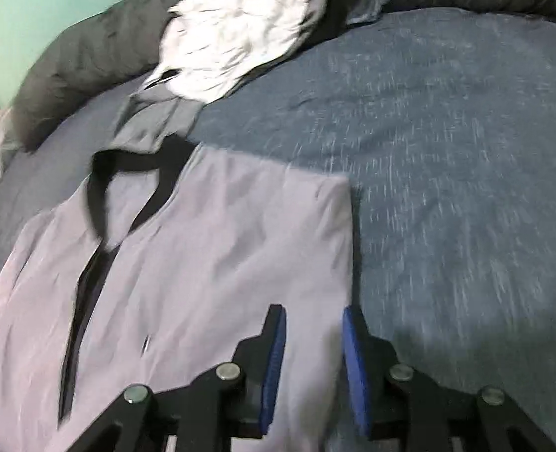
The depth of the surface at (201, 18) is 43.5 cm.
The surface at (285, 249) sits 18.9 cm from the camera.
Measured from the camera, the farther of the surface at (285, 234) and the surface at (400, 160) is the surface at (400, 160).
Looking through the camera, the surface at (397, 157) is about 23.0 cm away.
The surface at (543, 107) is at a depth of 20.2 cm.
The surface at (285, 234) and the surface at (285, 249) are 1.1 cm apart.
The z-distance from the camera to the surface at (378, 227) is 20.3 cm.
